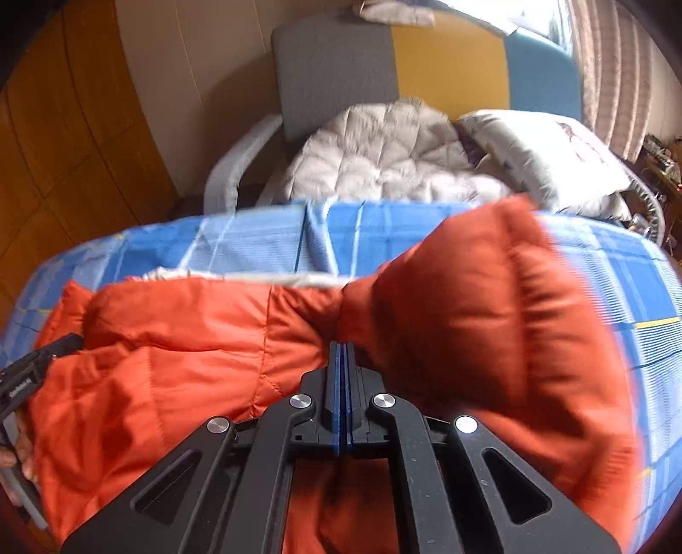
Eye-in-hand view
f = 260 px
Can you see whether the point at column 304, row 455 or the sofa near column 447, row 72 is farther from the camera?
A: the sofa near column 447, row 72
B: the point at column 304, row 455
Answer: A
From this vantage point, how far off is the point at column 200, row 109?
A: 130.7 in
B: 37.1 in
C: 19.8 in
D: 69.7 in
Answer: B
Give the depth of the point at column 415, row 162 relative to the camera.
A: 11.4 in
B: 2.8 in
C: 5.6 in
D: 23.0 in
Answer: D
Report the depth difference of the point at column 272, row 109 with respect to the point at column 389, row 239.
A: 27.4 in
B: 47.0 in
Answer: A
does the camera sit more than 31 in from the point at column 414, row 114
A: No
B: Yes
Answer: A
